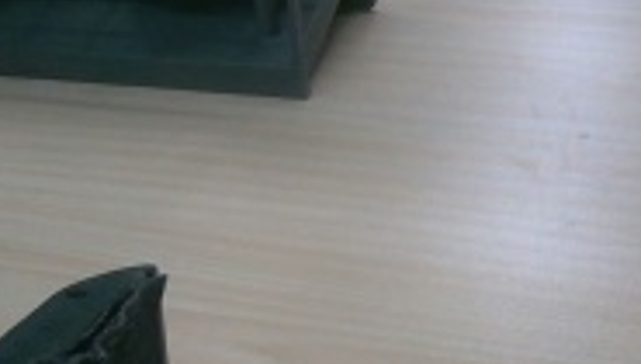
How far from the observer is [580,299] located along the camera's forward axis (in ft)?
0.616

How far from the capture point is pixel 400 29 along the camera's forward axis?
35.1 cm

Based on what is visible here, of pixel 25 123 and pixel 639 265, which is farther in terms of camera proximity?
pixel 25 123

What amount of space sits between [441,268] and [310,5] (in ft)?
0.478

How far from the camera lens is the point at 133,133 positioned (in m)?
0.289

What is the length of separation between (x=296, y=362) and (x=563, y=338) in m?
0.066

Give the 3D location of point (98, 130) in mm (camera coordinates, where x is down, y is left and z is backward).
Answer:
(-19, 82, -296)

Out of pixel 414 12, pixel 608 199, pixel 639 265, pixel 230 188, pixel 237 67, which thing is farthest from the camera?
pixel 414 12

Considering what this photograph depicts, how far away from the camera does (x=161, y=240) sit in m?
0.232

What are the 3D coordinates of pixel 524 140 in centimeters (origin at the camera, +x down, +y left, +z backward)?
(-1.4, -7.1, -25.8)

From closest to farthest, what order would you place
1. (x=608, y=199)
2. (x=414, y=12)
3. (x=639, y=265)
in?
1. (x=639, y=265)
2. (x=608, y=199)
3. (x=414, y=12)

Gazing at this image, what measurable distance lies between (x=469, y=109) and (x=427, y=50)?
5.8 cm

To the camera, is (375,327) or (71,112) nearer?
(375,327)

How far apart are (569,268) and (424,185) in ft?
0.194

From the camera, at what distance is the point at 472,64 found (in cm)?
31.3

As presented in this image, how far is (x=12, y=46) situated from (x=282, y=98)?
4.86 inches

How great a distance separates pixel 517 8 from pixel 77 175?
214mm

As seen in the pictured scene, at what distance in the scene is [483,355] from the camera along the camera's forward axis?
0.176 meters

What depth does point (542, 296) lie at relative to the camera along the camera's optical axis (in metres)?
0.191

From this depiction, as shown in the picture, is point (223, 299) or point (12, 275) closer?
point (223, 299)

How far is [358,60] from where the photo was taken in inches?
12.83

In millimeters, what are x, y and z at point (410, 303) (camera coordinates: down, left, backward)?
(32, -24, -195)

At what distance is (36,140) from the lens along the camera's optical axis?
0.962 ft
